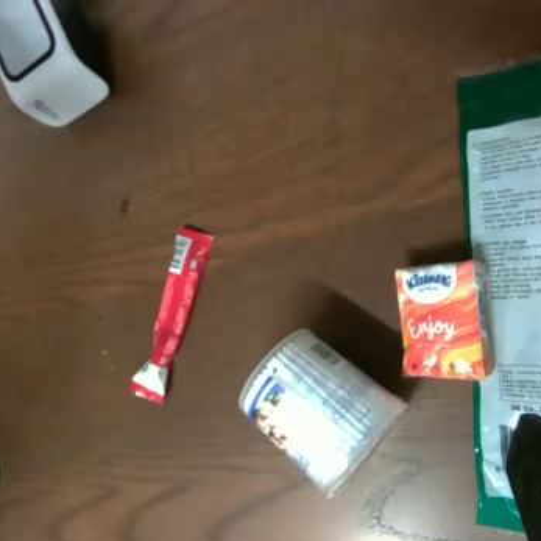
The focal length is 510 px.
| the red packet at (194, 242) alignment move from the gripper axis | left 4.5 centimeters; down 8.5 centimeters |
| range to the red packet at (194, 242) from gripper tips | 36.0 centimeters |
